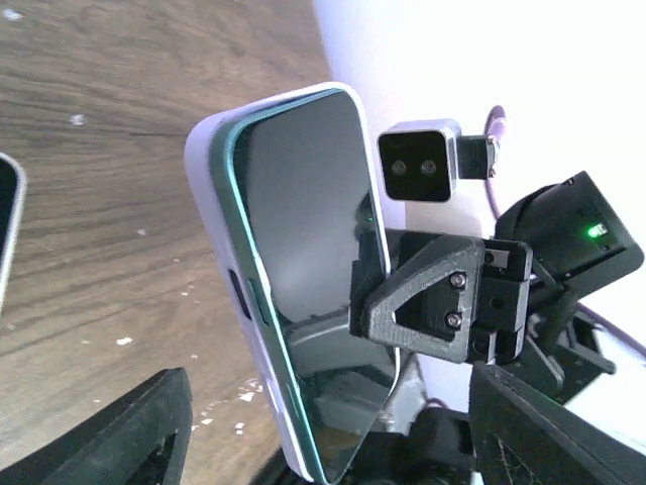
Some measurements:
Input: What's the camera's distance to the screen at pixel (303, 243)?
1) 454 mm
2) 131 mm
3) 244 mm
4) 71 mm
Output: 2)
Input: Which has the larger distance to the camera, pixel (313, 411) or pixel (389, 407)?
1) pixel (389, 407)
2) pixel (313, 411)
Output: 1)
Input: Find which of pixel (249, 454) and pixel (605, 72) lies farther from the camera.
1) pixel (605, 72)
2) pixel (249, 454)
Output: 1)
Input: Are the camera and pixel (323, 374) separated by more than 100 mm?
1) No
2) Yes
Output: 2)
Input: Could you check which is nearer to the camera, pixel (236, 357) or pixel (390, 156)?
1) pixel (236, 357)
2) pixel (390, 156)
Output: 2)
